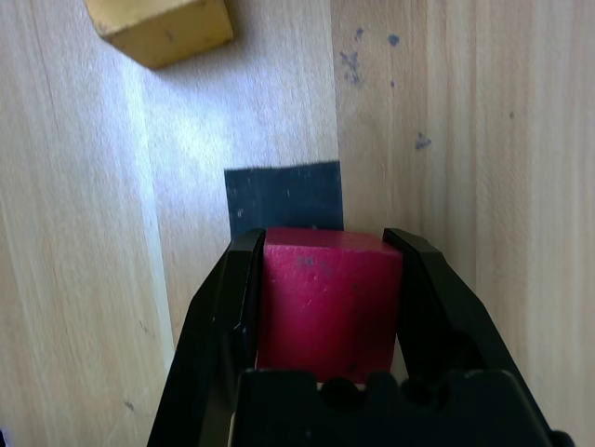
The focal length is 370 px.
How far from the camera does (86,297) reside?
16.9 centimetres

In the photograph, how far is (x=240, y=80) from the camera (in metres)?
0.154

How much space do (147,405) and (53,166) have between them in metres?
0.120

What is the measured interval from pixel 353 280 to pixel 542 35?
0.428ft

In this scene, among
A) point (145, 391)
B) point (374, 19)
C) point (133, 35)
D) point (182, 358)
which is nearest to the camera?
point (182, 358)

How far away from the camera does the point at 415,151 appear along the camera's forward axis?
15.5cm

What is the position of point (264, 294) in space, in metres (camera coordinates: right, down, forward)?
(-0.008, 0.021, 0.108)

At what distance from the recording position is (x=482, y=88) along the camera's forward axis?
0.151m

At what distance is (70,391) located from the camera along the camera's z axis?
17.5cm

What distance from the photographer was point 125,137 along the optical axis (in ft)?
0.519

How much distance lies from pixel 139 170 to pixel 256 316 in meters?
0.095

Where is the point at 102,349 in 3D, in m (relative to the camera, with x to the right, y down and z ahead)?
(-0.090, 0.060, 0.172)

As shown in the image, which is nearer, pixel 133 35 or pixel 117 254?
pixel 133 35

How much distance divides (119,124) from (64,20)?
0.154ft

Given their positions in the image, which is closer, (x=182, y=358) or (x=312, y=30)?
(x=182, y=358)

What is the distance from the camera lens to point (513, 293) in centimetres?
16.2

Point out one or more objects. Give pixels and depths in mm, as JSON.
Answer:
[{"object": "red block", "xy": [327, 302], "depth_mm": 108}]

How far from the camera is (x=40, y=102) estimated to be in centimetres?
15.7
